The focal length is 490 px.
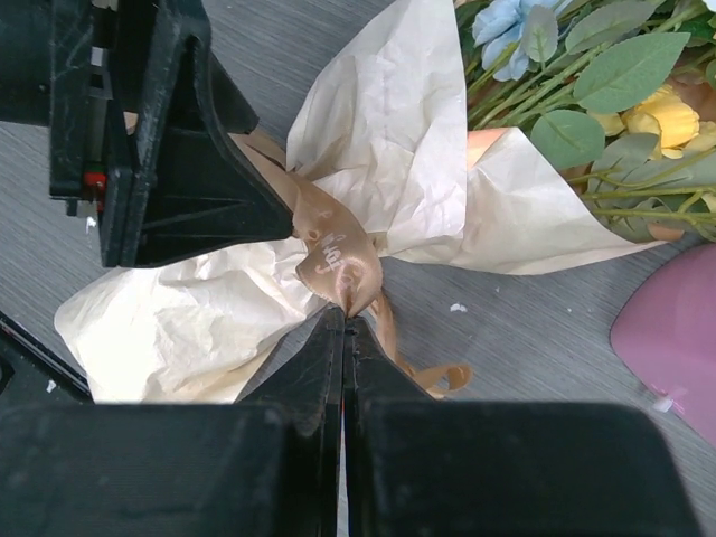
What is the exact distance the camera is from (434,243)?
0.252 meters

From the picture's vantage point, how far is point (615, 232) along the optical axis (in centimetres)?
27.6

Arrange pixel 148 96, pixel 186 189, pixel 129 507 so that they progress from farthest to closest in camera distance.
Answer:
pixel 186 189 → pixel 148 96 → pixel 129 507

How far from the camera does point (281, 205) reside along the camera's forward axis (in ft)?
0.706

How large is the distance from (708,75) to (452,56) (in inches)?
5.39

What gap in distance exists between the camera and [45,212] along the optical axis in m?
0.373

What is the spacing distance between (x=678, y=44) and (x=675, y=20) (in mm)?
17

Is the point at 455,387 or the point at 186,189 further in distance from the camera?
the point at 455,387

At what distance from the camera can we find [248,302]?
28.4cm

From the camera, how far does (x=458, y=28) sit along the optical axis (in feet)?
0.880

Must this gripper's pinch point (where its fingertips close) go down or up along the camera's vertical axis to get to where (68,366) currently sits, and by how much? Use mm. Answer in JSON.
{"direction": "down", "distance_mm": 57}

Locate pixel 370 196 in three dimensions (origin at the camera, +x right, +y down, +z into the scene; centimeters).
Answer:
(0.7, -3.9, 25.9)

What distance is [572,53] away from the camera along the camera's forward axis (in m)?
0.247

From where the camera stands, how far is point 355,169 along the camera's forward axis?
26.7cm

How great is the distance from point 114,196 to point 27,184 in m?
0.289

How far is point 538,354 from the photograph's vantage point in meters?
0.302

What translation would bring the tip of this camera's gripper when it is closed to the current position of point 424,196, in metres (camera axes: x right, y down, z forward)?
(0.037, -0.053, 0.093)

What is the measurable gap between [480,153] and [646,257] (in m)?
0.139

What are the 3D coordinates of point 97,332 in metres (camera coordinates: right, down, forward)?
(-0.154, 0.038, 0.283)

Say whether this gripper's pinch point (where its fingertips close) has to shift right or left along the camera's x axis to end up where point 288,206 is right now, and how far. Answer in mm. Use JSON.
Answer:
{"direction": "left", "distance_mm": 28}

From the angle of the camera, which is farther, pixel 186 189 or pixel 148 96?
pixel 186 189

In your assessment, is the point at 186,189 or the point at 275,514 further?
the point at 186,189

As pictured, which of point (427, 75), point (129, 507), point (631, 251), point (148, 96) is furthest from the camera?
point (631, 251)

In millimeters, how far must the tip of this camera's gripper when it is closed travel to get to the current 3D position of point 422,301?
174

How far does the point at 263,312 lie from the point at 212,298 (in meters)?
0.031

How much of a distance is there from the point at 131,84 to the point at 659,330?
268 millimetres

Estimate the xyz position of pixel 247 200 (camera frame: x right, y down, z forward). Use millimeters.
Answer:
(-46, -28, 203)
